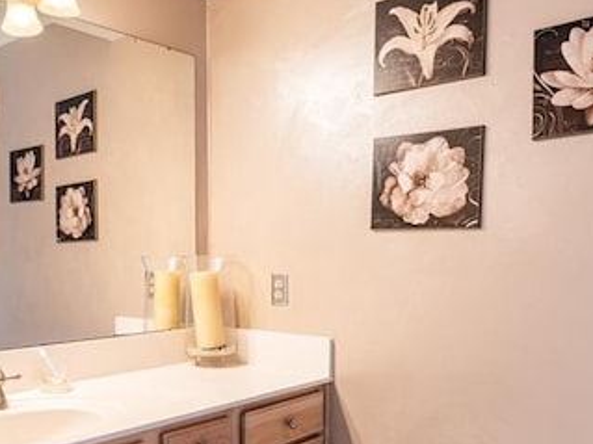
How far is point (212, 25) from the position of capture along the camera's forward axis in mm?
2553

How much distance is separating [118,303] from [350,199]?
0.88m

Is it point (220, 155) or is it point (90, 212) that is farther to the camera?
point (220, 155)

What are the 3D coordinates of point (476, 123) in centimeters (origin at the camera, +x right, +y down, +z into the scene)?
(50, -27, 195)

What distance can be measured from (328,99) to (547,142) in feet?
2.33

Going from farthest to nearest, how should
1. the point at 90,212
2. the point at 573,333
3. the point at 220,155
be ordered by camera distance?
1. the point at 220,155
2. the point at 90,212
3. the point at 573,333

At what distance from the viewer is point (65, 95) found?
206 centimetres

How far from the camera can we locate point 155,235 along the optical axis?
2338mm

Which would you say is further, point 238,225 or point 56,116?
point 238,225

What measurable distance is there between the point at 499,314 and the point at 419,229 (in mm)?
343

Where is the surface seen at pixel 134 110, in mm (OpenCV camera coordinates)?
(-590, -403, 2292)

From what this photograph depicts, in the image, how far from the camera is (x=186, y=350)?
2.38m

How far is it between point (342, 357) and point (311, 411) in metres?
0.21

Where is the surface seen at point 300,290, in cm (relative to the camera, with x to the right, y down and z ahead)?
(1, 25, 227)

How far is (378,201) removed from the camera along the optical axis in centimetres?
210

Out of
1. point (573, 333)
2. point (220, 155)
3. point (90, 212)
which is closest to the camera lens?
point (573, 333)

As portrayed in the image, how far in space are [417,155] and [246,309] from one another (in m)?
0.85

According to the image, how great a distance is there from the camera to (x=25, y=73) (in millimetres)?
1932

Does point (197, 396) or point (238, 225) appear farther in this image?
point (238, 225)

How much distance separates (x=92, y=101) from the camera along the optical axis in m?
2.14

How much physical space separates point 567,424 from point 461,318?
0.39 meters

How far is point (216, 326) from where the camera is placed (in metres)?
2.31

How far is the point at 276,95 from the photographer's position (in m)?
2.36
